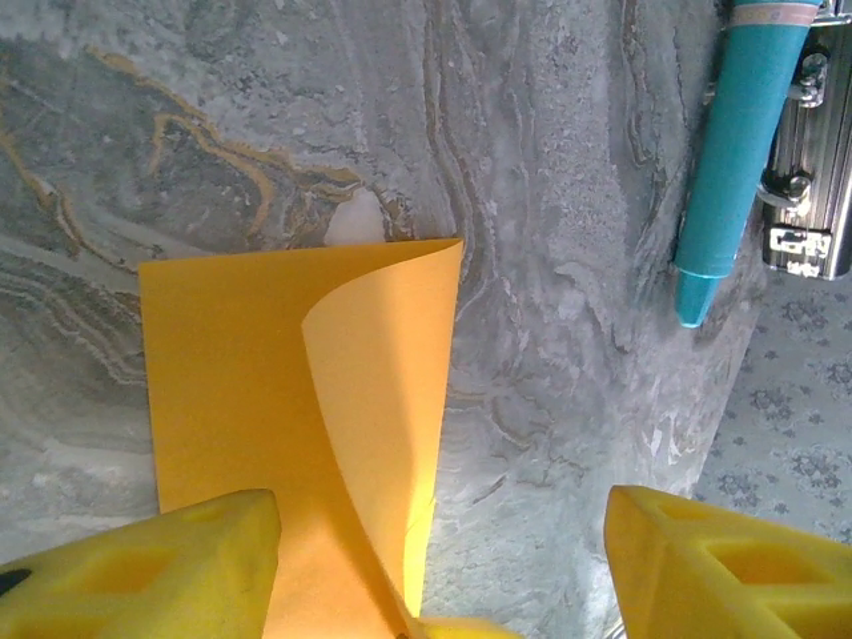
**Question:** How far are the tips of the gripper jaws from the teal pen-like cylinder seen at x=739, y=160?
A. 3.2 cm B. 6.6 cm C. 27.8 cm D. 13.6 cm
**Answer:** C

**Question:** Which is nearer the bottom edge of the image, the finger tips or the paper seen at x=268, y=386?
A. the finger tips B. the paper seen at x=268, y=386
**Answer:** A

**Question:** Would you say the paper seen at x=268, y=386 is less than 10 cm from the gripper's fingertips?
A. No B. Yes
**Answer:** B

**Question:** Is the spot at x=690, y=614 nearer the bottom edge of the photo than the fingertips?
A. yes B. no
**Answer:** A

